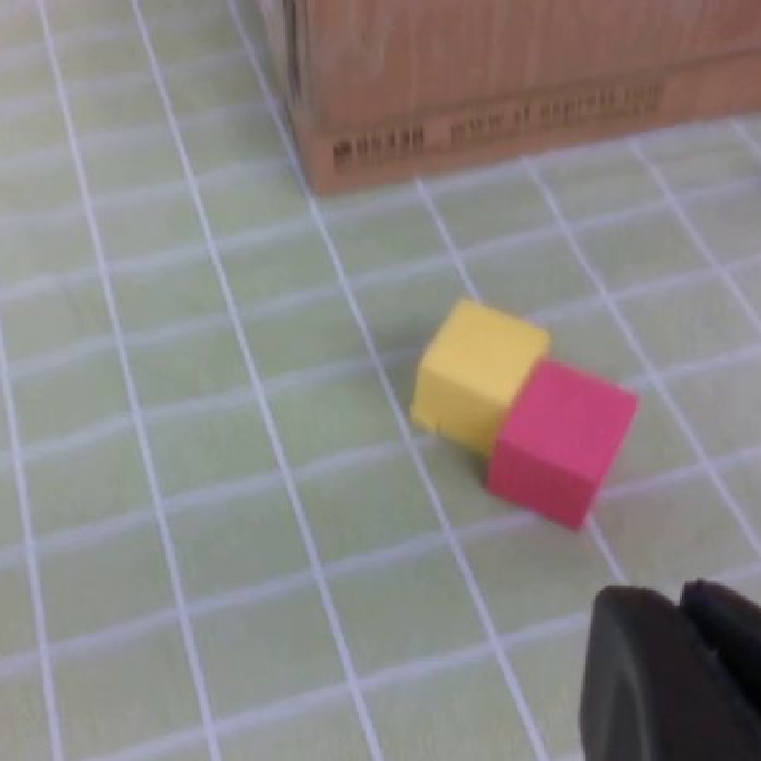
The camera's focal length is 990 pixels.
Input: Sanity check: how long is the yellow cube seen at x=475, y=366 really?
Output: 0.050 m
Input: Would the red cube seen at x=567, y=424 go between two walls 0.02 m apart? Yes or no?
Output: no
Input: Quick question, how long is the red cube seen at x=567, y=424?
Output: 0.051 m
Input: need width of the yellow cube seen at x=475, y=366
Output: 0.036 m
